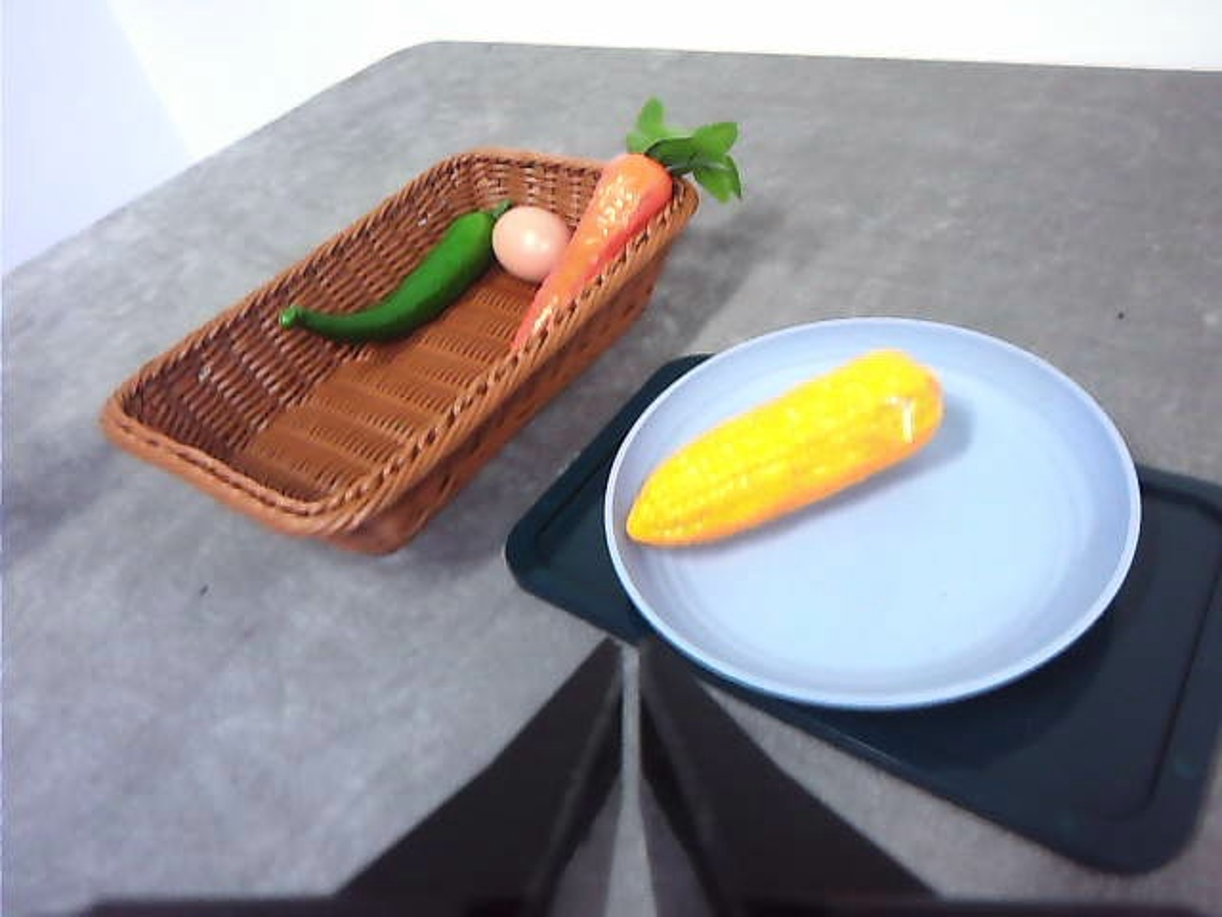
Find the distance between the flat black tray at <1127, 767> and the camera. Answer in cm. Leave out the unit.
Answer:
26.6
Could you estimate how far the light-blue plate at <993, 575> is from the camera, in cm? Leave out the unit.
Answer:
32.1
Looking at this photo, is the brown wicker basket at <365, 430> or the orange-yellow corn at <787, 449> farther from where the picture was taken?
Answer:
brown wicker basket
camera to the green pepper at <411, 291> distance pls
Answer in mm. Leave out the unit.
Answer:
503
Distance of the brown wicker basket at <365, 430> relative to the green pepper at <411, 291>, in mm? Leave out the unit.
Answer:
95
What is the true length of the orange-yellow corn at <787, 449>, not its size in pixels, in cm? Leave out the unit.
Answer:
13.6
